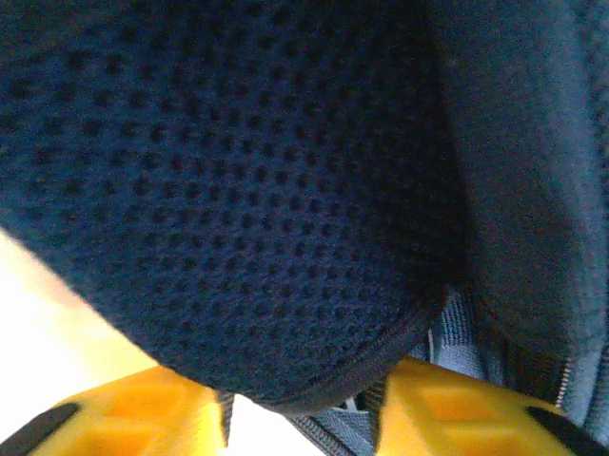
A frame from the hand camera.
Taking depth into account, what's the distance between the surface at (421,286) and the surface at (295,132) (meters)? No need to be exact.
0.04
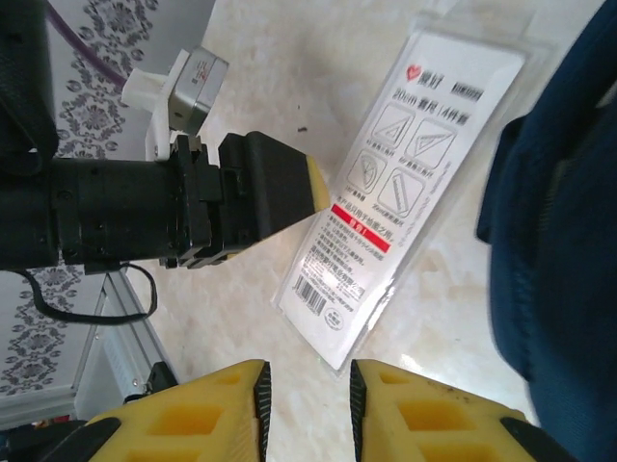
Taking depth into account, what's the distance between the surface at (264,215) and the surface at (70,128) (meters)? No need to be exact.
0.38
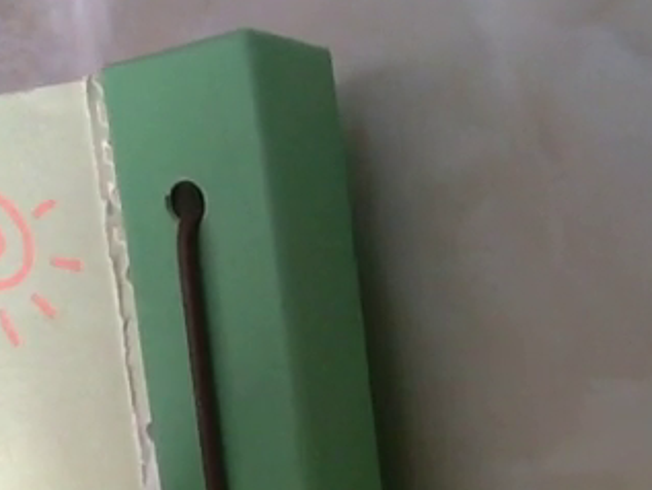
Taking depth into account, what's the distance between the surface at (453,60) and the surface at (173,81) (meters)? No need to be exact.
0.03
